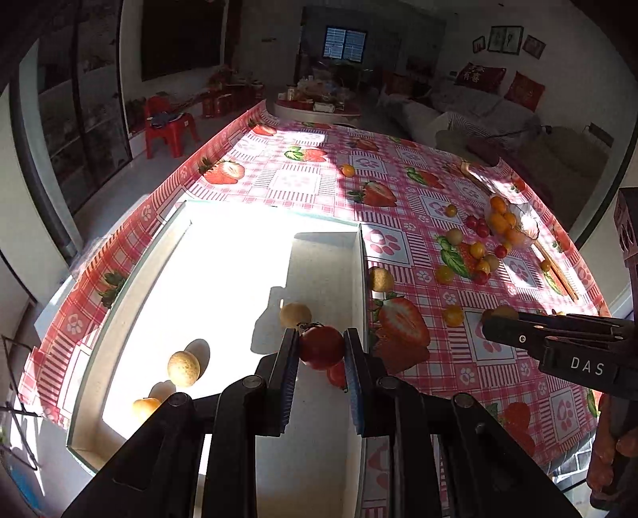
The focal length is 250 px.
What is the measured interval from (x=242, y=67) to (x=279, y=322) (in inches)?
185.71

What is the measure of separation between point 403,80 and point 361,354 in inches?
159.27

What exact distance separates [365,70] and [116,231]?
5672 mm

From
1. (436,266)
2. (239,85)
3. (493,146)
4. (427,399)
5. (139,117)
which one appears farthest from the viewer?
(239,85)

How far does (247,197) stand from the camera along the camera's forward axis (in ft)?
1.072

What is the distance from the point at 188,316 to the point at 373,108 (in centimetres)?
405.4

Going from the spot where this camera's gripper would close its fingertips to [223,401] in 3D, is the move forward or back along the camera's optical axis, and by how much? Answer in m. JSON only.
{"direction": "back", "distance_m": 0.064}

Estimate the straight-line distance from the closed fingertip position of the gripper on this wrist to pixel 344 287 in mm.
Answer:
115

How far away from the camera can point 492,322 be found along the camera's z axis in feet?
0.488

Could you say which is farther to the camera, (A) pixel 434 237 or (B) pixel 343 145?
(B) pixel 343 145

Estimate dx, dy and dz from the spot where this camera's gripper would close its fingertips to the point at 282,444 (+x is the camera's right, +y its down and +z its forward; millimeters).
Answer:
(-27, 85, 9)

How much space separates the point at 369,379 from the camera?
0.266ft

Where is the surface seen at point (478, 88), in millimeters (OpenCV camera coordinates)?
(1668, -1955, 1645)

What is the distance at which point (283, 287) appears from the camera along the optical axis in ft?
0.754

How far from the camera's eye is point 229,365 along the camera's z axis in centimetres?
17.2

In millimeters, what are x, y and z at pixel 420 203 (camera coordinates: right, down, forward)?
(170, -119, 384)

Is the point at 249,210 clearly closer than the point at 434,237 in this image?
Yes

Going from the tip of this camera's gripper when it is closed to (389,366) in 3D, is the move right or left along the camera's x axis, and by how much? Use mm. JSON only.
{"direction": "right", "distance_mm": 58}

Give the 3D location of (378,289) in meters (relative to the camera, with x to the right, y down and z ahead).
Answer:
(0.056, 0.016, 0.234)

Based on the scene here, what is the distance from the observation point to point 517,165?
899 millimetres

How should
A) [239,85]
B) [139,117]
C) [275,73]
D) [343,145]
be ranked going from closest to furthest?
[343,145] < [139,117] < [239,85] < [275,73]

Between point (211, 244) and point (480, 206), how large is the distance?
1.653 feet

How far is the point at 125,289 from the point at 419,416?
0.740 feet

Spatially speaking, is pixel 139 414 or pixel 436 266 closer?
pixel 139 414

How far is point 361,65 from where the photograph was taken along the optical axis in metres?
3.861

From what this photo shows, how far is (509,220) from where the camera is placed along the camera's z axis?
36.2 cm

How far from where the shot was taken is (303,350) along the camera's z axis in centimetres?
11.4
